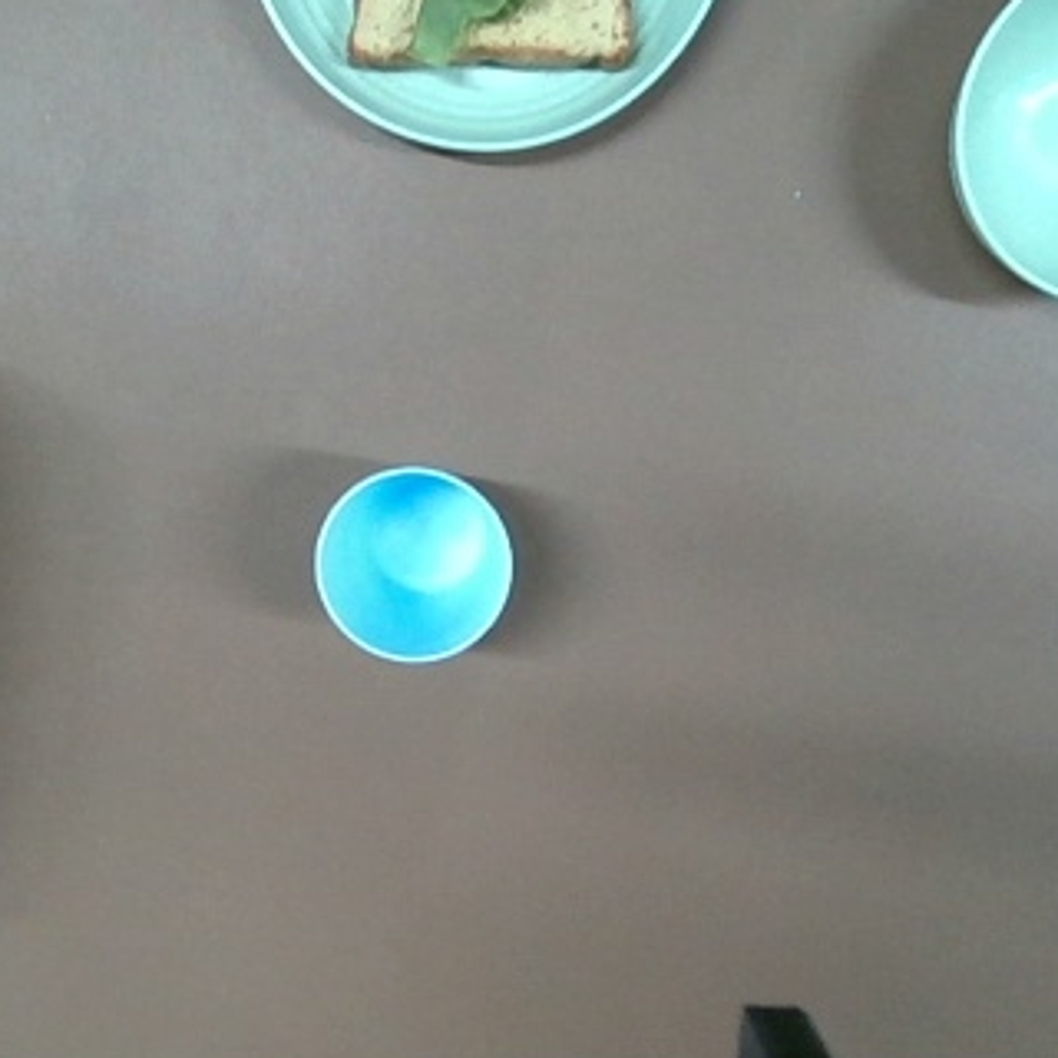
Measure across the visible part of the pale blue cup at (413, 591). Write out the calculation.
True span ≈ 8.4 cm
Edge pixels: (413, 467), (413, 662)
Apparent span = 662 - 467 = 195 px
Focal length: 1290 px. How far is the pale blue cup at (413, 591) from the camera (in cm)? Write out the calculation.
Distance from the camera = focal length · true span / apparent span = 1290 · 8.4 / 195 = 55.6 cm
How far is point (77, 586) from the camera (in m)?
0.595
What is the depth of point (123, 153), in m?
0.554
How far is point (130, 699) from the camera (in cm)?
60.5
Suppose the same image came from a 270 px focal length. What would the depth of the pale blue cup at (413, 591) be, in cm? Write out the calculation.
Distance from the camera = focal length · true span / apparent span = 270 · 8.4 / 195 = 11.6 cm
